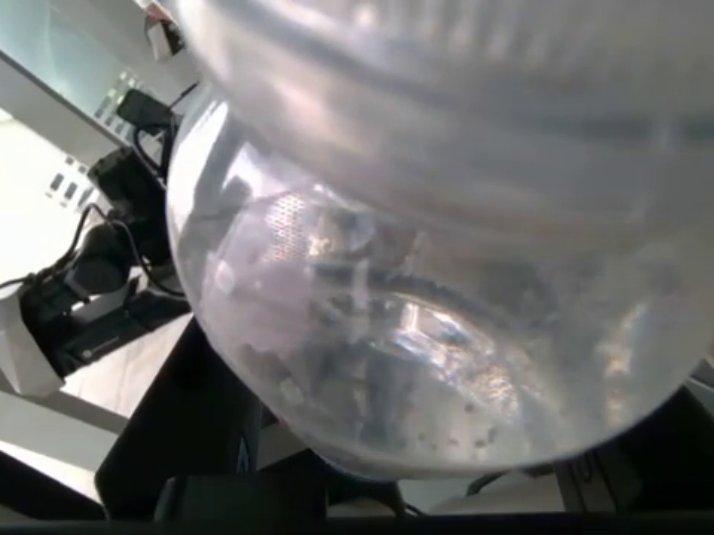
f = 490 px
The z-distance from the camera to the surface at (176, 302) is 51.5 cm.
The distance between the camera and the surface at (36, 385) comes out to 51.4 cm.
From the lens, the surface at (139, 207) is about 45.6 cm away.
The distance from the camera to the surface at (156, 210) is 46.3 cm.
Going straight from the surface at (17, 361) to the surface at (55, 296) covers 8.1 cm.
